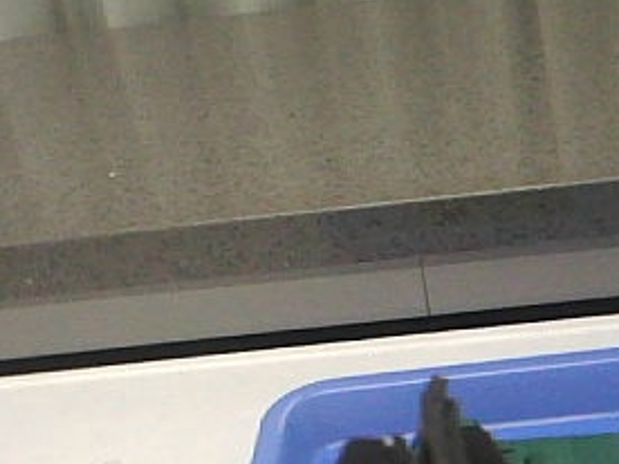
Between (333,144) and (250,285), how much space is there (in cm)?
14.4

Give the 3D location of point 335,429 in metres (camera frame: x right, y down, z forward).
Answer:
(0.015, 0.111, 0.619)

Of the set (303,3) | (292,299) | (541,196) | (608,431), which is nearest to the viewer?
(608,431)

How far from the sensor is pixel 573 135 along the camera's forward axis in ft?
2.478

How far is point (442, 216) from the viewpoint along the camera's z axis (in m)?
0.693

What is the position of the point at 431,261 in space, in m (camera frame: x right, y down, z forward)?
(0.080, 0.019, 0.712)

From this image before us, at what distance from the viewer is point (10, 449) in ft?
2.261

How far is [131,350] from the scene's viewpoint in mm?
771

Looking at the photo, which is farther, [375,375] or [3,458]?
[3,458]

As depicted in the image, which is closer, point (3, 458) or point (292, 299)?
point (3, 458)

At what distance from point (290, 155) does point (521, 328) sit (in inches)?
8.60

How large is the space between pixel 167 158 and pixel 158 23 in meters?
0.540

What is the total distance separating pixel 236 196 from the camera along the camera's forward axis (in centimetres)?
75.1

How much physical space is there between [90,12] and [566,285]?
2.822 ft

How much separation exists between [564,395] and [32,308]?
363 millimetres

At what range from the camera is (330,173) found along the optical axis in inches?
30.04

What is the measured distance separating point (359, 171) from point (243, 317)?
0.127 meters

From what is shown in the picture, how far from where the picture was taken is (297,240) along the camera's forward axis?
713 mm

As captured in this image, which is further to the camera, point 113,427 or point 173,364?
point 173,364

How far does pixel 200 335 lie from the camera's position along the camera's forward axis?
75.7 centimetres

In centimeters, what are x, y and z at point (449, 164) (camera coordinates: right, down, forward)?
(9.5, -4.6, 73.9)

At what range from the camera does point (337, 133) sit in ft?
2.777

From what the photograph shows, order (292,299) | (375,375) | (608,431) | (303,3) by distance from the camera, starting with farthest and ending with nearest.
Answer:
(303,3) > (292,299) > (375,375) > (608,431)
